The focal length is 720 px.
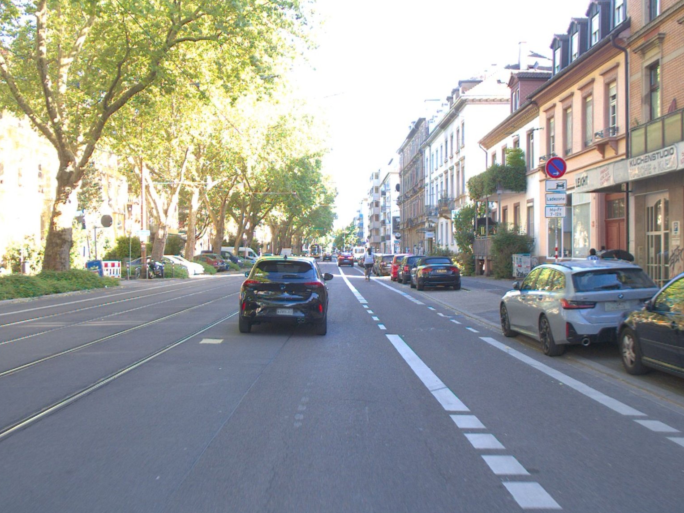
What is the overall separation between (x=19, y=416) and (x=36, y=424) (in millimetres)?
317

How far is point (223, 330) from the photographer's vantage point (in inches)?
525

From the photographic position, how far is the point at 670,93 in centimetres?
2158

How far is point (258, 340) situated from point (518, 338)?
5.19m

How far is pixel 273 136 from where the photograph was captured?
5778 centimetres

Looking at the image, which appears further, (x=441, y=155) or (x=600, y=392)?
(x=441, y=155)

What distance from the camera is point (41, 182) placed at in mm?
55589

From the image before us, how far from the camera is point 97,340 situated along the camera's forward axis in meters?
12.1

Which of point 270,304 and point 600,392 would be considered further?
point 270,304

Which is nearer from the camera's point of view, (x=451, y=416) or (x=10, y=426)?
(x=10, y=426)

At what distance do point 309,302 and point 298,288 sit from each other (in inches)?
12.6

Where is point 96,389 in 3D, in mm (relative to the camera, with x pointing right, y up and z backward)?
(-2647, -1368, -7745)

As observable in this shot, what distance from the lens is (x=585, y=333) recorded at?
36.2 feet

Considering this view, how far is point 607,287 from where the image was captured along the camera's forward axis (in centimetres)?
1104

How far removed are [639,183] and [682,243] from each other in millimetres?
3386

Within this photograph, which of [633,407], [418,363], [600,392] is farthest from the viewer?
[418,363]

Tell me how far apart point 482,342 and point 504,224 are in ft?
79.6

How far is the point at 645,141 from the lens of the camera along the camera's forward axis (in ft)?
66.3

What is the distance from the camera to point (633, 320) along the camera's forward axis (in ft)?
32.0

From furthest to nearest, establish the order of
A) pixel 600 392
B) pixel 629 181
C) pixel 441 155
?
pixel 441 155 → pixel 629 181 → pixel 600 392

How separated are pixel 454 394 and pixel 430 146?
6689 centimetres

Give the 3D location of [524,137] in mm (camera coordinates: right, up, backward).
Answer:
(9461, 5881, -37750)

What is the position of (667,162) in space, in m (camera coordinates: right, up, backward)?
(7.96, 2.18, -17.89)
